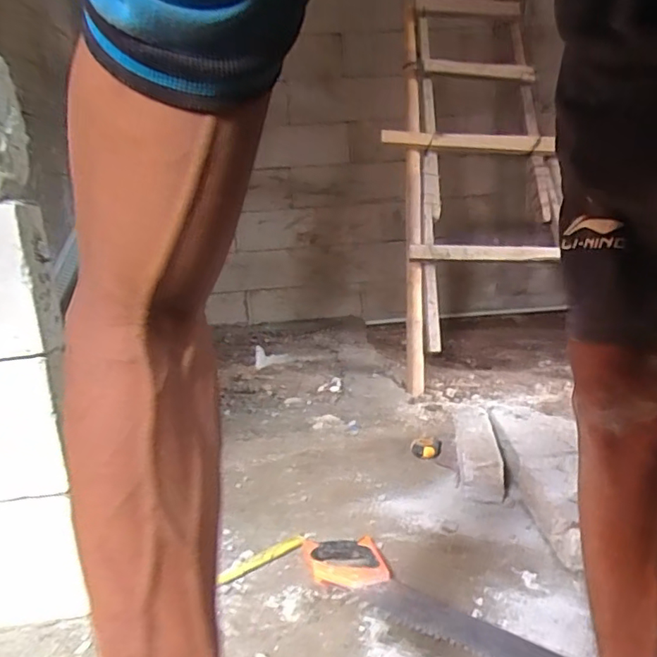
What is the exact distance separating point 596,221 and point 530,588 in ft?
2.280

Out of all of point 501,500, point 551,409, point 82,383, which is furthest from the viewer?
point 551,409

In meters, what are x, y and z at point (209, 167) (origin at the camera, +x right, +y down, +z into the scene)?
(-0.049, -0.068, 0.237)

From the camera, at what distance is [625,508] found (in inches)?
15.64

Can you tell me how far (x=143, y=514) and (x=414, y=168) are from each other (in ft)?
6.577

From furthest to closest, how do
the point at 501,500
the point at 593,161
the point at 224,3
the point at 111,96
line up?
the point at 501,500
the point at 593,161
the point at 111,96
the point at 224,3

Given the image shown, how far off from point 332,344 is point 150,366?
2302mm

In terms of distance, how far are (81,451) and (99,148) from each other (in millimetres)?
136

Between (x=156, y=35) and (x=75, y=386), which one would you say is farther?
(x=75, y=386)

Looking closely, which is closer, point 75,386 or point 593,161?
point 75,386

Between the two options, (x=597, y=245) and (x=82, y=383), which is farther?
(x=597, y=245)

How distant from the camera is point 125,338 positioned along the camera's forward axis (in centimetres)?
26.6

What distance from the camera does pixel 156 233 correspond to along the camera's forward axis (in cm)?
24.6

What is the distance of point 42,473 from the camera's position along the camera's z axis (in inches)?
36.26

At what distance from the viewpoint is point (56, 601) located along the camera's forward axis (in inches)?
40.51

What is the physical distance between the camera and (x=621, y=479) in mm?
395

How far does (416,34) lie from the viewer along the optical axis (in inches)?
89.34

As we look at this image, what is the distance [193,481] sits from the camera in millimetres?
281

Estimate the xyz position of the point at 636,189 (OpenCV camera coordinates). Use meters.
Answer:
(0.200, -0.090, 0.340)

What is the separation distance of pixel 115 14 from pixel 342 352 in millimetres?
2213

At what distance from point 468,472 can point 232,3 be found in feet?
3.223

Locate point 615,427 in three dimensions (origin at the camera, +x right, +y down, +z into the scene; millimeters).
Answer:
(209, 72, 384)

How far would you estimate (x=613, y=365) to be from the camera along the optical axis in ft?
1.206
